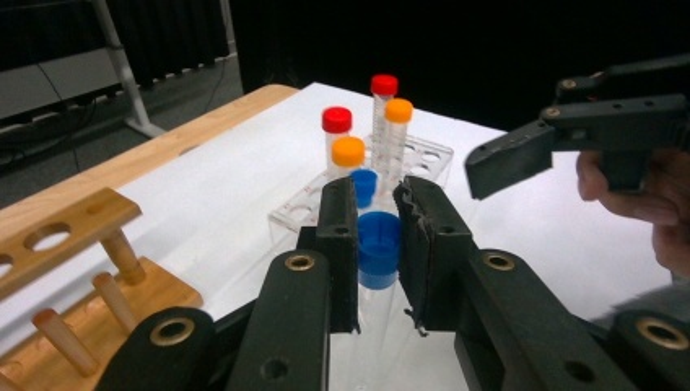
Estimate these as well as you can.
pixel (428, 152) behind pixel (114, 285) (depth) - 11.0 cm
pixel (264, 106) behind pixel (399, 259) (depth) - 49.1 cm
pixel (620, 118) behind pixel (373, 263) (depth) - 4.6 cm
